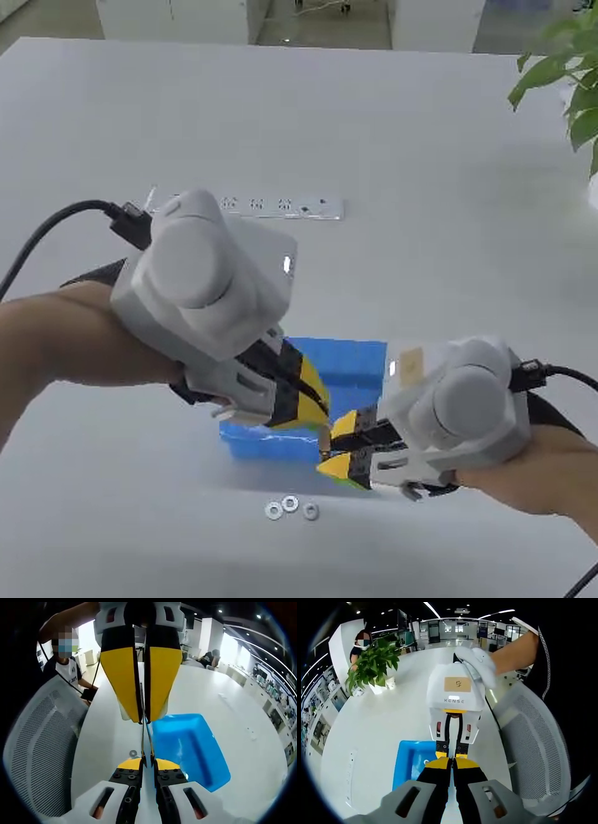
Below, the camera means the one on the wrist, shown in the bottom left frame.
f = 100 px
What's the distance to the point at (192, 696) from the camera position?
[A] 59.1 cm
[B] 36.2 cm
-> B
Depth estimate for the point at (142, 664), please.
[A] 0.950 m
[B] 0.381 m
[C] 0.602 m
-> C
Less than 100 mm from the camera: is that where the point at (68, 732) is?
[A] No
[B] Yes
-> A
